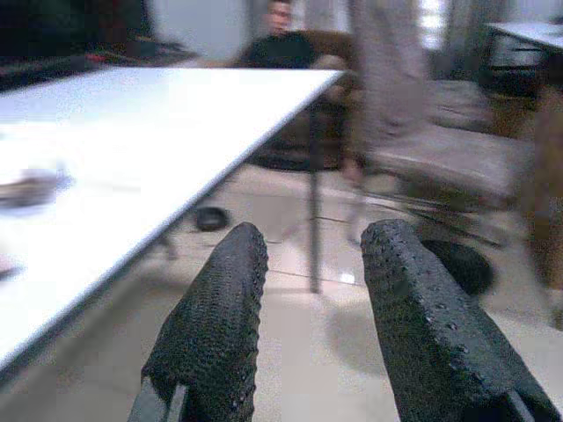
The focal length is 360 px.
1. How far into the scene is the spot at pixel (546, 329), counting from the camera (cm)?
103.2
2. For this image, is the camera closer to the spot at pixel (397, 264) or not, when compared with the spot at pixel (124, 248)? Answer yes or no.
Yes.
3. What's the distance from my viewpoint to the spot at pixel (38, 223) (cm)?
35.8
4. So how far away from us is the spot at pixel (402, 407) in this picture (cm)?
7.5
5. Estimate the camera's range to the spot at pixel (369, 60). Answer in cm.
111.4
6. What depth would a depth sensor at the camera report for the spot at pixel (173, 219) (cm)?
36.9
